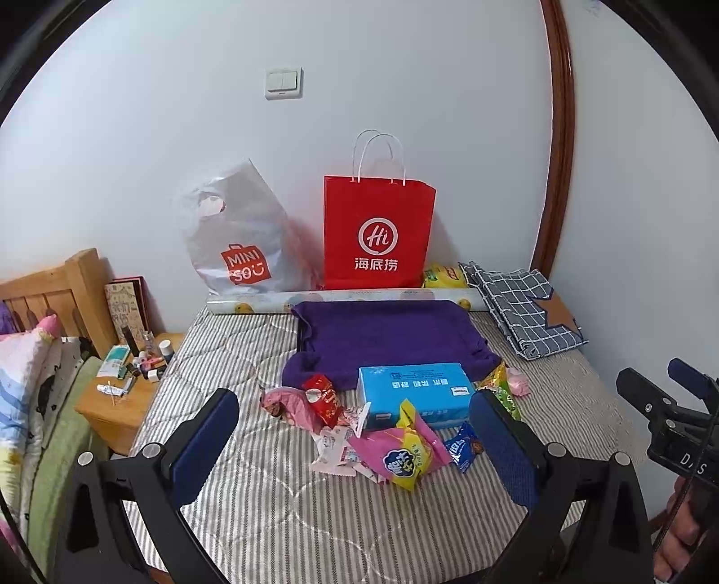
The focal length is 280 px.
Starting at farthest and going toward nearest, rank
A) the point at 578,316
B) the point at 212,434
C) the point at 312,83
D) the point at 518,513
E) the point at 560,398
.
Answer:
1. the point at 578,316
2. the point at 312,83
3. the point at 560,398
4. the point at 518,513
5. the point at 212,434

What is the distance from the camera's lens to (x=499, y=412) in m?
0.086

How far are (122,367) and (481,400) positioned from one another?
0.881 meters

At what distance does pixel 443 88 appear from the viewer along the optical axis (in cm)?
49.7

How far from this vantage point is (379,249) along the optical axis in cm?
58.5

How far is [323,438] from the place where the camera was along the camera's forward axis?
307mm

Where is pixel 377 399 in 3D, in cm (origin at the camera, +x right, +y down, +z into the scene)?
(2.8, 10.7, 32.6)

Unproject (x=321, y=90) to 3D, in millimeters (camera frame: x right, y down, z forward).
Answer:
(-79, -515, 487)

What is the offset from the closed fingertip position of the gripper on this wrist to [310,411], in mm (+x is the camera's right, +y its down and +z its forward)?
(-56, 91, 201)

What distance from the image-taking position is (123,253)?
614 mm

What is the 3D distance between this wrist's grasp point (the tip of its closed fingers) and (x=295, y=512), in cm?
22.7

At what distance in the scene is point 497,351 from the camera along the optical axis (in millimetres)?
505

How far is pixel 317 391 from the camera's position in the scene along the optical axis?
1.118 feet

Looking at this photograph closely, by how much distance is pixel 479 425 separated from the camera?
0.317 ft

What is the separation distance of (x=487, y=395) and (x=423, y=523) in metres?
0.246

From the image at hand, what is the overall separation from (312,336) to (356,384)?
14.5cm

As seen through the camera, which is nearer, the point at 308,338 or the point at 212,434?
the point at 212,434

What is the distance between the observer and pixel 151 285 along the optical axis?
2.246 ft

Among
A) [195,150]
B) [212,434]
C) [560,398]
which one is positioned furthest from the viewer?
[195,150]

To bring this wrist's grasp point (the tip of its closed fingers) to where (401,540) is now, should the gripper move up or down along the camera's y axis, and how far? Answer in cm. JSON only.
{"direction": "down", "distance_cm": 21.0}

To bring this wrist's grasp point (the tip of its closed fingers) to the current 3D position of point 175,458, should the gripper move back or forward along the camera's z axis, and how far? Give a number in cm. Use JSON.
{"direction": "back", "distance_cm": 7.1}

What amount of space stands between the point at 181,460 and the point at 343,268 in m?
0.565

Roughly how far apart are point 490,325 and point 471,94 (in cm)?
60.6

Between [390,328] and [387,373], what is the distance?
0.191 m

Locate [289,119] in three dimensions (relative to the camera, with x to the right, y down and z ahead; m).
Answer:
(-0.153, -0.450, 0.517)

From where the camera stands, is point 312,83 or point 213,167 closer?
point 312,83

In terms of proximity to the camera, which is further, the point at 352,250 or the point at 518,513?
the point at 352,250
